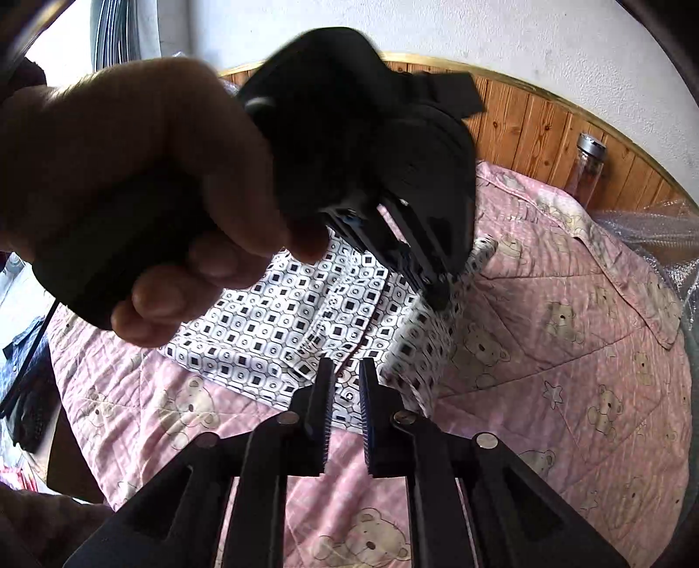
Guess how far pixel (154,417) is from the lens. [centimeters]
20.5

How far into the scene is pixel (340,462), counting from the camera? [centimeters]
19.2

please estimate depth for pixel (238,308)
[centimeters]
27.7

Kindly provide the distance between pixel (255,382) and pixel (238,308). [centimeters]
8.6

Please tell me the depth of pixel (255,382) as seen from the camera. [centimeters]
23.3

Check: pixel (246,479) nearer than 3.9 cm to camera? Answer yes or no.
No

